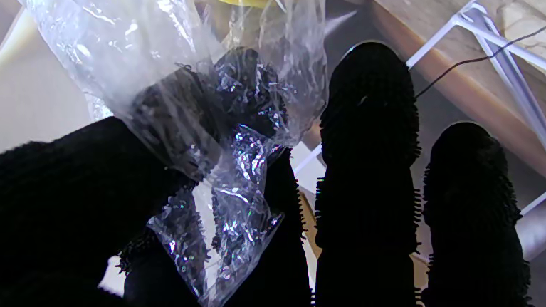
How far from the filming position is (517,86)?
0.254 meters

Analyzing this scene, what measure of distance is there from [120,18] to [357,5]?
53.6 centimetres

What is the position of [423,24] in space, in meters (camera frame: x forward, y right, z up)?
(0.429, 0.170, 0.145)

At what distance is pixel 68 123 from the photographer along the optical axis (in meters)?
0.794

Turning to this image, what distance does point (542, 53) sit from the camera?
20.9 cm

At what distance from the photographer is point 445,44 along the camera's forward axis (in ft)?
1.453

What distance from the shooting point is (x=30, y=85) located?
881mm

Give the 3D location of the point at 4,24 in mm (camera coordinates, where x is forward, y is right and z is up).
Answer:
(966, -675, 324)

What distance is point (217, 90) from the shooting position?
0.093 m

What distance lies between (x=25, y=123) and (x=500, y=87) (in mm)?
916

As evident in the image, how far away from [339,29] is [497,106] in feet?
0.784

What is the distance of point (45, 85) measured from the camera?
852mm

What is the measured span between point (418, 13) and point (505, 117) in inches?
6.80

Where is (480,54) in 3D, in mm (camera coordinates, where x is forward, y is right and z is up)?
(378, 205, 98)

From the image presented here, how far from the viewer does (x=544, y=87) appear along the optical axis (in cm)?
27.2

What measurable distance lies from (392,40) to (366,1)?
7.8 cm

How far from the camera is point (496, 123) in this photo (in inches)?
18.30
